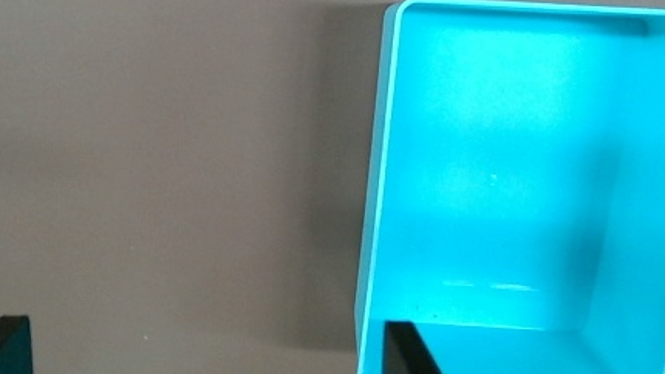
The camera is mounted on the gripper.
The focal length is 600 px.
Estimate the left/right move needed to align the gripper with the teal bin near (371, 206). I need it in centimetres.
right by 10.6
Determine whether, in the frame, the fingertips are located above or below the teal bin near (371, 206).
below
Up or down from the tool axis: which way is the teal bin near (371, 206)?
down
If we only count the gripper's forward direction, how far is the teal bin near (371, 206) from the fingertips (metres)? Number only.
0.298
